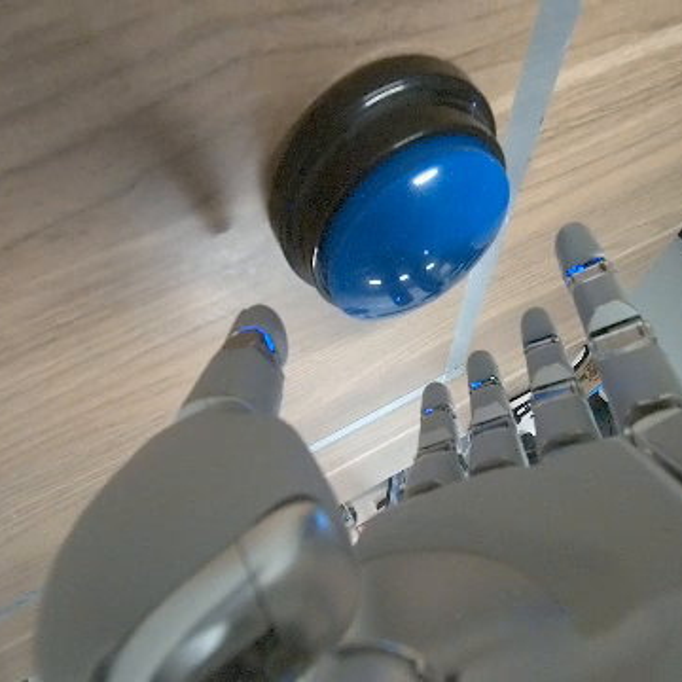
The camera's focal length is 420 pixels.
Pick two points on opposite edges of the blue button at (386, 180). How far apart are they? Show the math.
True size ~ 7.5 cm
Opposite edges: (310, 104), (472, 266)
Size in the image = sqrt((472 - 310)**2 + (266 - 104)**2) = 229 px
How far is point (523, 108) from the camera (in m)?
0.165
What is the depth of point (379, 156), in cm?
12.1
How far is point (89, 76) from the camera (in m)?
0.096
